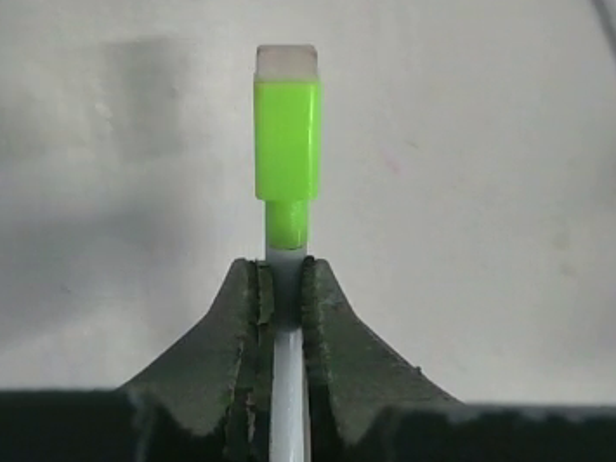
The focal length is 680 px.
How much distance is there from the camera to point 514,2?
0.730 feet

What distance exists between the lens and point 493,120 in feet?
0.751

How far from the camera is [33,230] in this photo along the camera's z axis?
0.541 ft

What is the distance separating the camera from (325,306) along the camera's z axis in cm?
11.2

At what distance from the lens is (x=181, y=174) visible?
180 millimetres

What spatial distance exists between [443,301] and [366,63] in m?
0.086

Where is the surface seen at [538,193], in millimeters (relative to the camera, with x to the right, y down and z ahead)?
(83, -14, 246)

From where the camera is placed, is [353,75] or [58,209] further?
[353,75]

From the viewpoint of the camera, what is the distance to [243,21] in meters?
0.179

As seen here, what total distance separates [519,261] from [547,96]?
0.195ft

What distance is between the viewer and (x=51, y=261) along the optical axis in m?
0.169

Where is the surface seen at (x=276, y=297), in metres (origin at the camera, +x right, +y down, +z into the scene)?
(-0.006, 0.012, 0.122)

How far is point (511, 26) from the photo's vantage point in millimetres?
224

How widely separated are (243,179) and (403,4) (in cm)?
7.3

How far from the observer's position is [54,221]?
0.548ft

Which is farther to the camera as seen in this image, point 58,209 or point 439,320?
point 439,320

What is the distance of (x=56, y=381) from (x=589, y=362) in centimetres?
20.7

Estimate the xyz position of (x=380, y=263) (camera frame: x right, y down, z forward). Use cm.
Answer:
(2.3, 1.0, 21.8)

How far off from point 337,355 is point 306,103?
54 millimetres

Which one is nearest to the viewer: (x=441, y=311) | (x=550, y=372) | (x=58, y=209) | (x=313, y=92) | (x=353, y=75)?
(x=313, y=92)

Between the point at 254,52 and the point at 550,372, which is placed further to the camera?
the point at 550,372

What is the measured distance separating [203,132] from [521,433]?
156 millimetres

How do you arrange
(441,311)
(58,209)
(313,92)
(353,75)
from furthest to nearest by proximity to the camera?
(441,311), (353,75), (58,209), (313,92)
